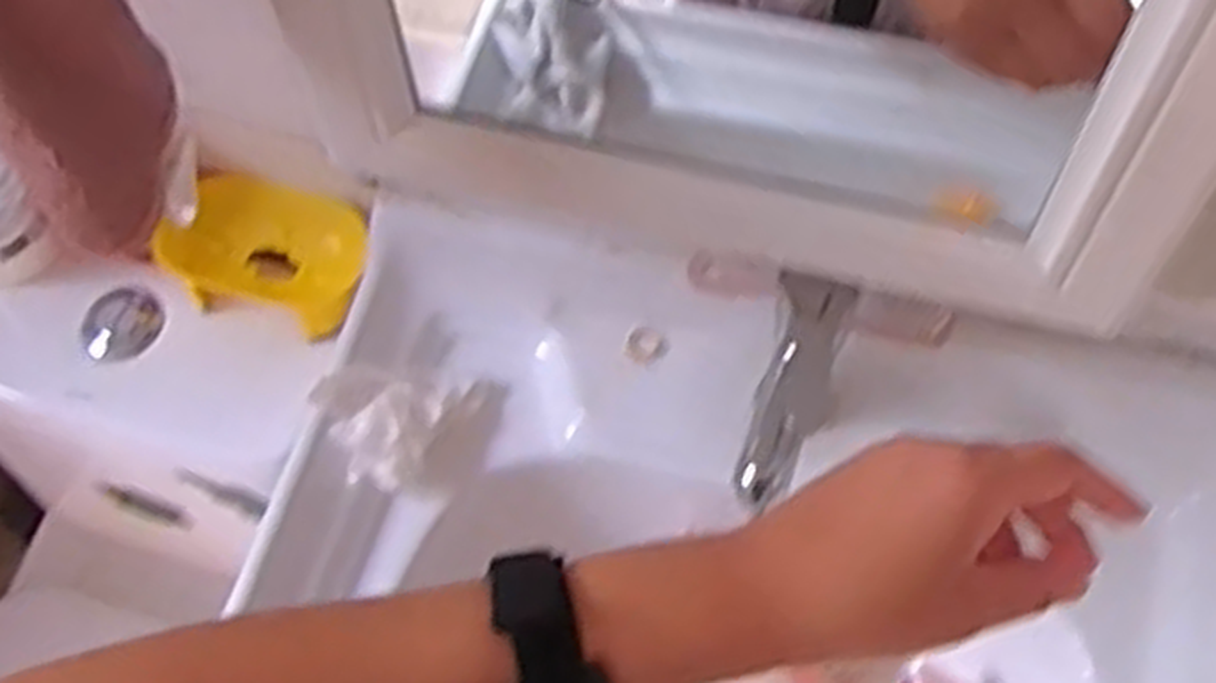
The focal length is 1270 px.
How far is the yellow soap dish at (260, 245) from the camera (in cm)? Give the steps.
Endpoints: (156, 228), (357, 284)
Actual size ≈ 14.6 cm
Size in pixels = √((357 − 156)² + (284 − 228)²) = 209 px
Depth = focal length × actual size / size in pixels = 1270 × 14.6 / 209 = 88.7 cm
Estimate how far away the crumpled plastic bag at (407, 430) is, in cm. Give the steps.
Endpoints: (308, 398), (497, 421)
Actual size ≈ 12.5 cm
Size in pixels = √((497 − 308)² + (421 − 398)²) = 190 px
Depth = focal length × actual size / size in pixels = 1270 × 12.5 / 190 = 83.6 cm
